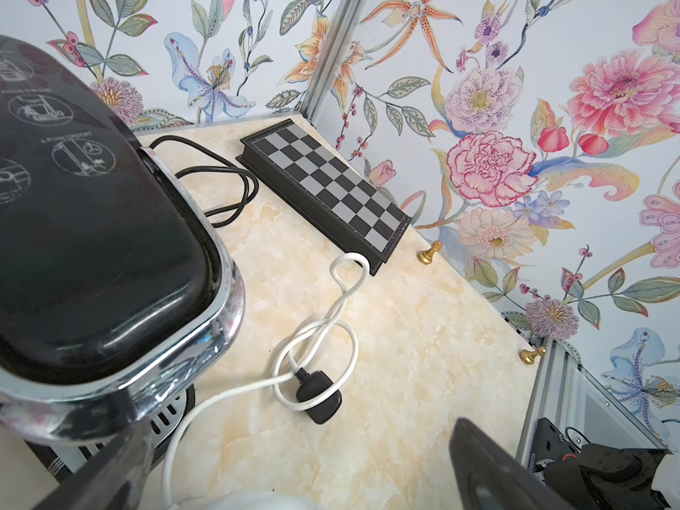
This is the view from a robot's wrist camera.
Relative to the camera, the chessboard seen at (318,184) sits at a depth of 54 centimetres.
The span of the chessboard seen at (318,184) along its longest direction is 31 centimetres.
